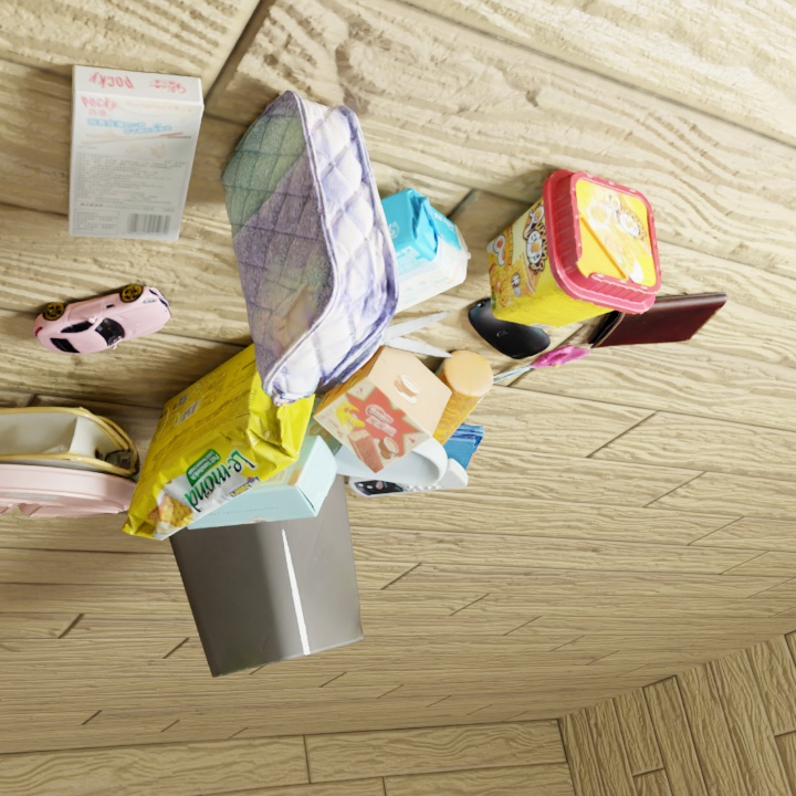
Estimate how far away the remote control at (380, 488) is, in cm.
128.5
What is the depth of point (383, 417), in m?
1.009
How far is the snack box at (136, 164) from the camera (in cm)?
73.6
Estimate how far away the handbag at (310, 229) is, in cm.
72.0
